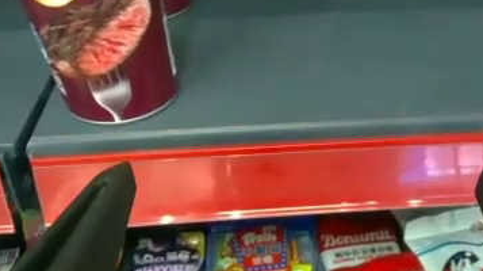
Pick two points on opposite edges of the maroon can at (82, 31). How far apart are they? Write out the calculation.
Physical size: about 6.0 cm
Edges: (40, 40), (162, 15)
Size in the image = sqrt((162 - 40)^2 + (40 - 15)^2) = 125 px
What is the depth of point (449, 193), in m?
0.25
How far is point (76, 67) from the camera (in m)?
0.22
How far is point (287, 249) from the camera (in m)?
0.65
